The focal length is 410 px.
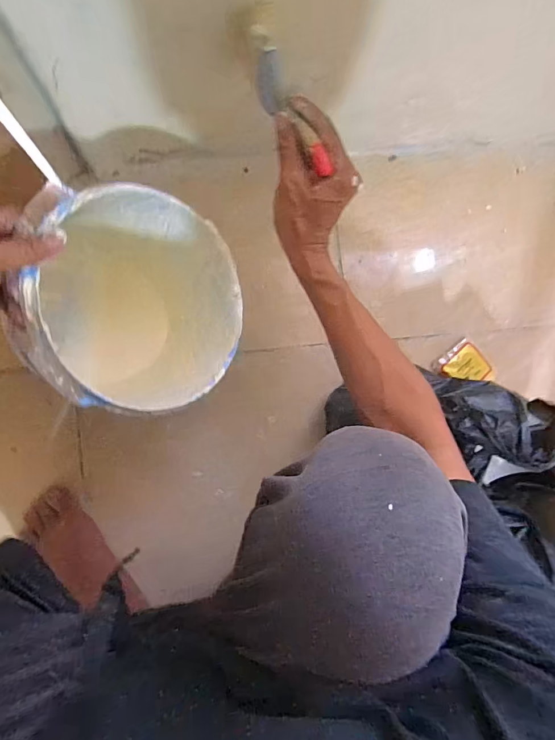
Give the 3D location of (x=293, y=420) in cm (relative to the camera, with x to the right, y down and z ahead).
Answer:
(2.4, 7.8, 62.7)

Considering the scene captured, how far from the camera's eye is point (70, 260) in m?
0.497

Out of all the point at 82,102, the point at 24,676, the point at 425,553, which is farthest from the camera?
the point at 82,102

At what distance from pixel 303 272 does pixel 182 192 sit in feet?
1.042

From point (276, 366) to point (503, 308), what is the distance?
37.9 centimetres

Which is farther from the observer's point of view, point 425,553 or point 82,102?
point 82,102

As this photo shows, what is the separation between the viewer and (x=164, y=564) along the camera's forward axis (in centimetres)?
55.8

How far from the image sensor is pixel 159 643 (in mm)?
377

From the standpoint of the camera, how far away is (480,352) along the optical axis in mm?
643

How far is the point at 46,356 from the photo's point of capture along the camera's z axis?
1.072 ft

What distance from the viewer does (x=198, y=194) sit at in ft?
2.018

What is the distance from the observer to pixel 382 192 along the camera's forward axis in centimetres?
64.7

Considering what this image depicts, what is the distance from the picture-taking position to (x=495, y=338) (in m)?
0.651

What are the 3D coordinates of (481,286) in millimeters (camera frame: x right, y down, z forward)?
(330, -135, 659)

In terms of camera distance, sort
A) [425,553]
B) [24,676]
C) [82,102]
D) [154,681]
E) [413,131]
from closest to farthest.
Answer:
[425,553] < [24,676] < [154,681] < [82,102] < [413,131]

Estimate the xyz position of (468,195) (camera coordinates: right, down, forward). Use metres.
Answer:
(0.310, -0.284, 0.664)

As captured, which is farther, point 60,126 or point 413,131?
point 413,131

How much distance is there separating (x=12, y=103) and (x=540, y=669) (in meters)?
0.641

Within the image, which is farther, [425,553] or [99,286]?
[99,286]

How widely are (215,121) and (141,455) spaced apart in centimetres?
48.3

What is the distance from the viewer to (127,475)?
0.581 metres

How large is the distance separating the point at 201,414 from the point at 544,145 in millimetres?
690

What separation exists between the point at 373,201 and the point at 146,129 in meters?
0.344
